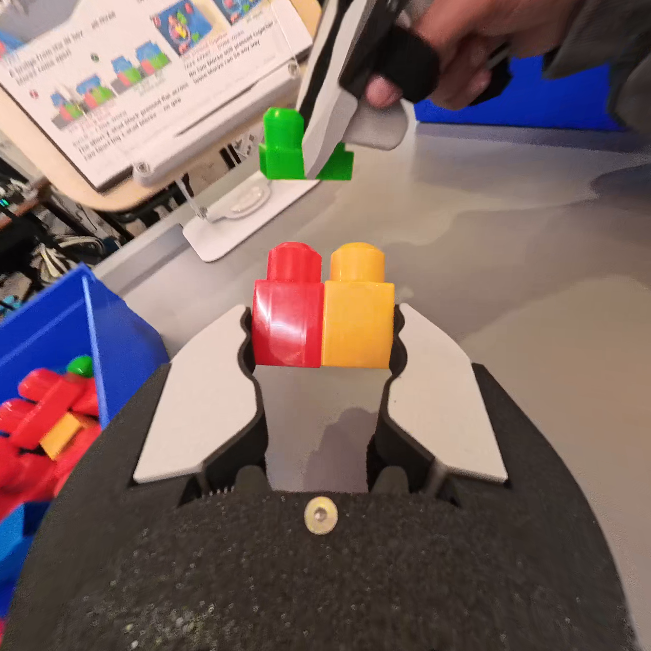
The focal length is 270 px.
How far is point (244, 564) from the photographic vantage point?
1.70 inches

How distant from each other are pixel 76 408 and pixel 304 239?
29.3cm

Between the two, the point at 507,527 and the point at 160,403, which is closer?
the point at 507,527

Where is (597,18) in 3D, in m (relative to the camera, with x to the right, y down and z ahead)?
(0.144, -0.162, 0.145)

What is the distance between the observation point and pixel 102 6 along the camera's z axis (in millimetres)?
250

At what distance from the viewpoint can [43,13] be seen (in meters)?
0.24

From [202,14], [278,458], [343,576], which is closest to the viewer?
[343,576]

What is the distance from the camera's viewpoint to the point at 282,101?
31.4 centimetres

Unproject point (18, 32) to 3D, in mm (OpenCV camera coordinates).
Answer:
(-267, -255, 238)

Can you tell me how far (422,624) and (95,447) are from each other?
0.240 ft

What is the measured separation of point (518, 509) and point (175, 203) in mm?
2415

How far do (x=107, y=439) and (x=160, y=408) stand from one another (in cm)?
1.2

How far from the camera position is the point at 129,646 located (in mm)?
36

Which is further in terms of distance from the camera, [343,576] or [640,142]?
[640,142]

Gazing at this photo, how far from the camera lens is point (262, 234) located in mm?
386

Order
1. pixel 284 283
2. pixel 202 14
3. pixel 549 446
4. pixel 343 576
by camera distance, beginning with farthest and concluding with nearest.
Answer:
pixel 202 14 > pixel 284 283 > pixel 549 446 > pixel 343 576

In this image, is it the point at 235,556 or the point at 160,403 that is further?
the point at 160,403

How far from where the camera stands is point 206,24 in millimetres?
276

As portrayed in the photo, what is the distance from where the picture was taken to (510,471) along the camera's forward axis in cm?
6.0

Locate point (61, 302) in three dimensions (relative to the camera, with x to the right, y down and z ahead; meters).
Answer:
(-0.264, -0.023, 0.273)

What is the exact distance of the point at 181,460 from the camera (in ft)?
0.20

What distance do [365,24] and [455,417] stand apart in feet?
0.57

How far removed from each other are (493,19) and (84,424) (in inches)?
15.88
